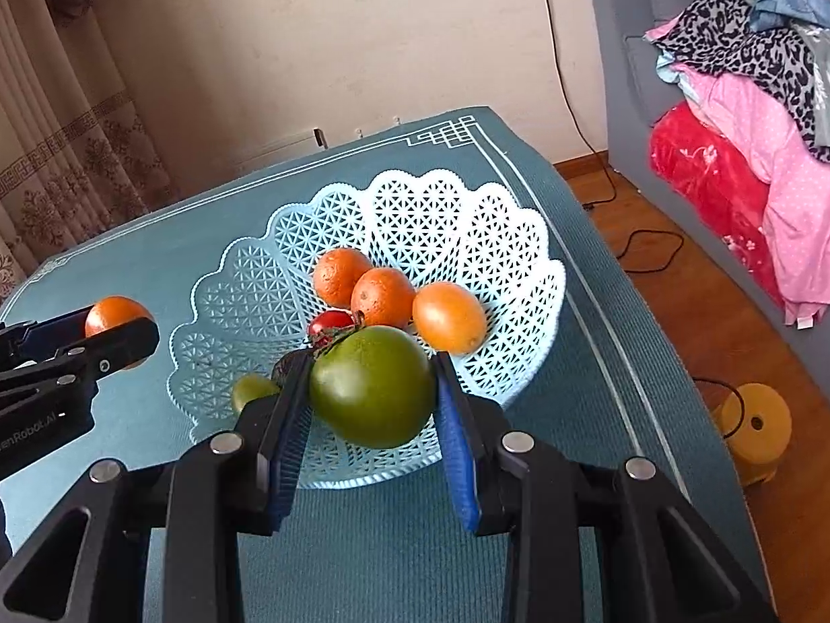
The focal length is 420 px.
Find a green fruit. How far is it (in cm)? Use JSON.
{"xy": [373, 384], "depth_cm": 9.9}
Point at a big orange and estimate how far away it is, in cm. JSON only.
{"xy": [384, 292], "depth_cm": 22.8}
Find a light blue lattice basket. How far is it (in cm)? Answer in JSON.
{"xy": [433, 229], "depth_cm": 27.5}
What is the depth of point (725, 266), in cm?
93.7
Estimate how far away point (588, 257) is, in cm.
25.2
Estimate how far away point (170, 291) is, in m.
0.368
